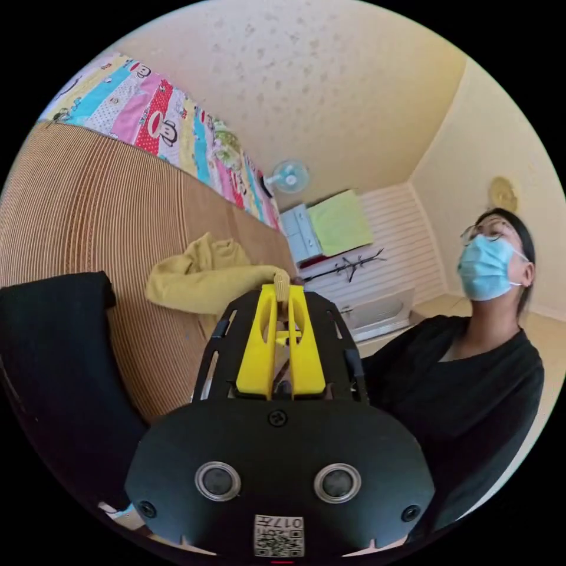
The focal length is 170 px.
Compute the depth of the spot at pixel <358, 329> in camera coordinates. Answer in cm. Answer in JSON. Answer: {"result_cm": 262.0}
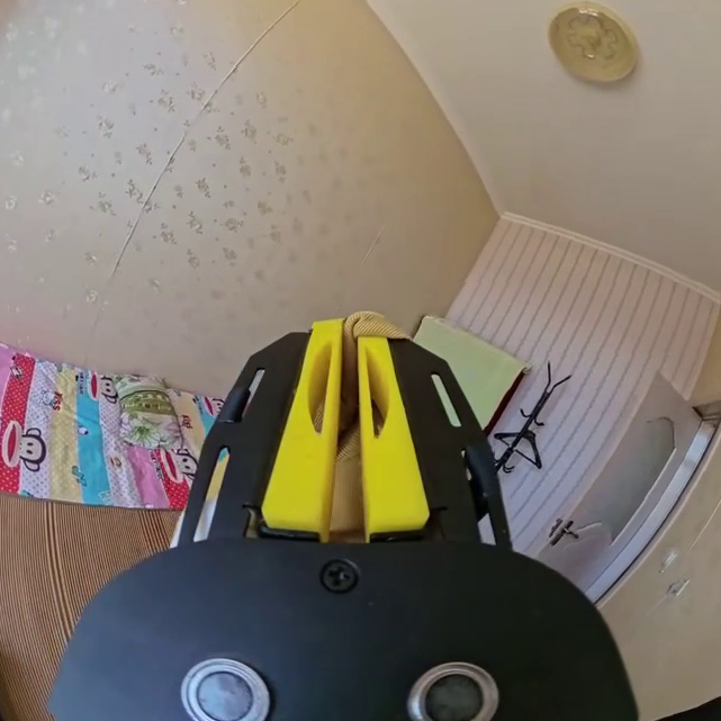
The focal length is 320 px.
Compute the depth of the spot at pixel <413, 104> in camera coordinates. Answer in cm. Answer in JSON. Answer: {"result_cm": 150.2}
